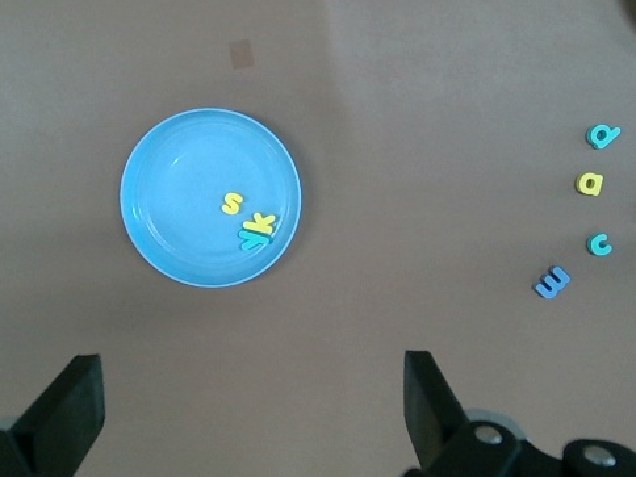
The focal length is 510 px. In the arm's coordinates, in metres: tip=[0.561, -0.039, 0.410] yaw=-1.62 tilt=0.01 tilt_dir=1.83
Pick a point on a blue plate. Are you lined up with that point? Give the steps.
Blue plate: at (179, 204)
Going straight down, the gripper lands at: (284, 192)
Offset right in the picture ≈ -0.119 m
Offset up in the picture ≈ -0.012 m
Picture right, in the arm's axes = (cos(yaw), sin(yaw)) = (cos(-1.62), sin(-1.62)) = (-0.049, -0.999)
Picture up, in the arm's axes = (-sin(yaw), cos(yaw)) = (0.999, -0.049)
Move = offset right × picture right + offset up × picture up = -0.119 × (-0.049, -0.999) + (-0.012) × (0.999, -0.049) = (-0.006, 0.119) m
Goal = tip + move = (0.561, -0.039) + (-0.006, 0.119) = (0.555, 0.080) m
Distance to move = √((-0.006)² + 0.119²) = 0.119 m
Lined up (within 0.02 m)? 0.119 ≥ 0.02, so no
